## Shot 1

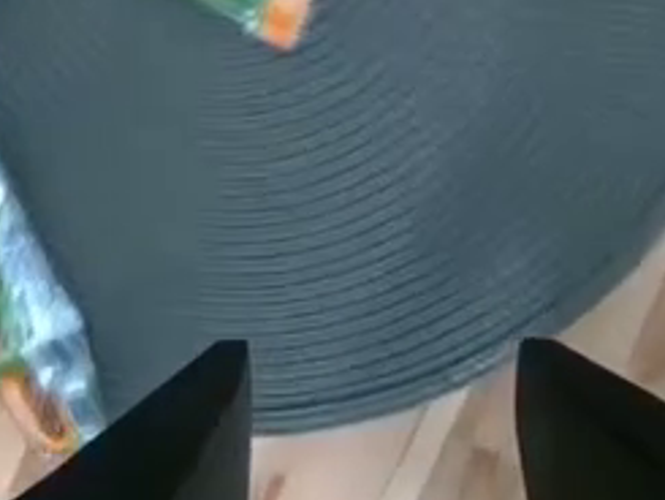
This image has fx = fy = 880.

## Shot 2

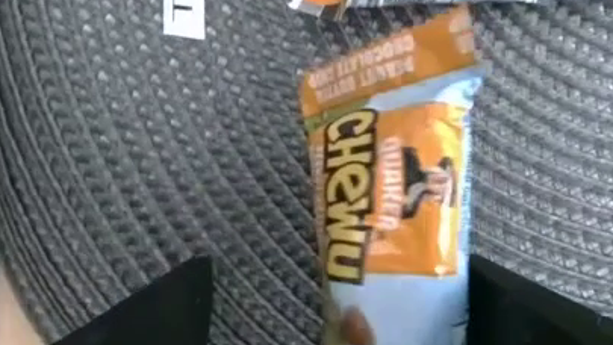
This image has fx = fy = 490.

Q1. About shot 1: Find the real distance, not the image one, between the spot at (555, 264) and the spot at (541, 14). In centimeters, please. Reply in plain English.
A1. 8cm or so.

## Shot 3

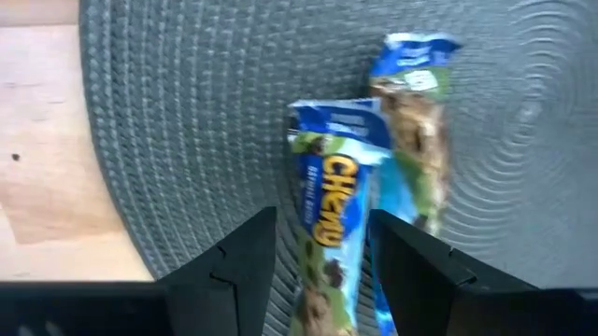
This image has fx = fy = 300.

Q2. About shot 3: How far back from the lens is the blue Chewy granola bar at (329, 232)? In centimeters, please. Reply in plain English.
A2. It's 11cm away.

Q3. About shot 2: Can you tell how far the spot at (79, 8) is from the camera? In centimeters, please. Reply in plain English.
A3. 12cm, roughly.

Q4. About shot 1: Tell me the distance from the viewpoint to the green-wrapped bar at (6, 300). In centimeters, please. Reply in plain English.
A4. Somewhere near 27cm.

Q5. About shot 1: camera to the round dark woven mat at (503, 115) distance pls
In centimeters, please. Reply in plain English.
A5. Somewhere near 30cm.

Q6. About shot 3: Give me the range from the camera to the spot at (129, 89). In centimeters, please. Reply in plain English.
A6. 10cm from the camera.

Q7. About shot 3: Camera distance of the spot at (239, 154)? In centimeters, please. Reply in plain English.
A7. Somewhere near 12cm.

